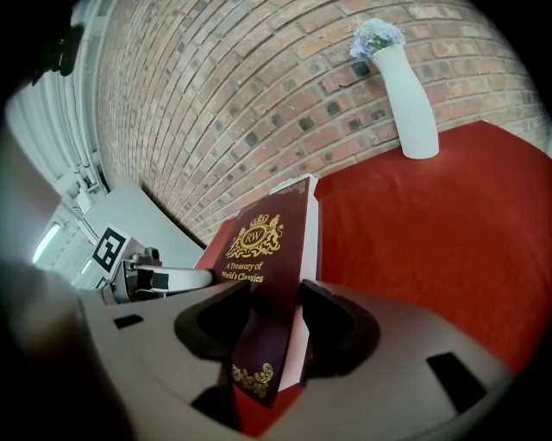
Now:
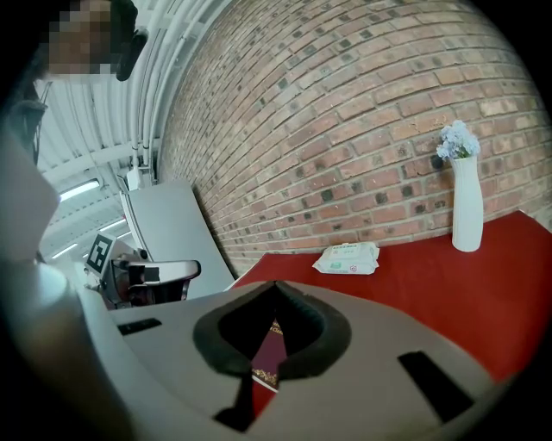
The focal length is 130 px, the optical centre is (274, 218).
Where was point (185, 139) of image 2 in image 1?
[116, 139]
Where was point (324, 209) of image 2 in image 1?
[254, 155]
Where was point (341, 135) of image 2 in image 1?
[244, 73]
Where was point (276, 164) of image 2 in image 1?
[196, 126]
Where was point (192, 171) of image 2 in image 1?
[134, 168]
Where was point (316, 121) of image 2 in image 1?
[218, 69]
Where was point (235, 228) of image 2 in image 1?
[191, 207]
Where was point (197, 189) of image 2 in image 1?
[144, 184]
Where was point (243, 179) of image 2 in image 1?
[175, 155]
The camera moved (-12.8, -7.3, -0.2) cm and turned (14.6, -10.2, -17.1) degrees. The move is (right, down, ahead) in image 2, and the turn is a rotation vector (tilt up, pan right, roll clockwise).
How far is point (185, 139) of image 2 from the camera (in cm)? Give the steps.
In image 1: (116, 139)
Lens distortion: too large to triangulate
Depth ≈ 92.8 cm
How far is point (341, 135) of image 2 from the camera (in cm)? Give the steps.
In image 1: (244, 73)
Lens distortion: too large to triangulate
Depth ≈ 34.6 cm
